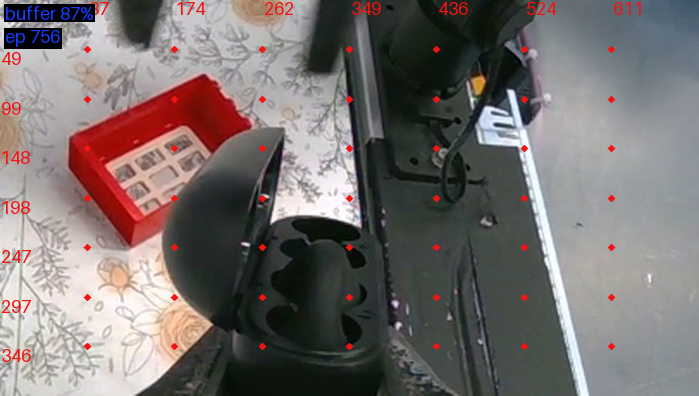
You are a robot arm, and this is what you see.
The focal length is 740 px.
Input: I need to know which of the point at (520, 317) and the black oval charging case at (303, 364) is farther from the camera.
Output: the point at (520, 317)
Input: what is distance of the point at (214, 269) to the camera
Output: about 0.105 meters
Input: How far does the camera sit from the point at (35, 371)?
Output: about 0.368 meters
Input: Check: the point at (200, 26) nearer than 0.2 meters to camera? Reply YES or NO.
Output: NO
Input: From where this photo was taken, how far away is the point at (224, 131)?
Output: about 0.465 meters
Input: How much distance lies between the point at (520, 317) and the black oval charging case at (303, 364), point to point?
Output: about 0.405 meters
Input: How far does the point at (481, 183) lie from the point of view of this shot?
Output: about 0.531 meters
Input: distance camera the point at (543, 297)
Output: about 0.499 meters
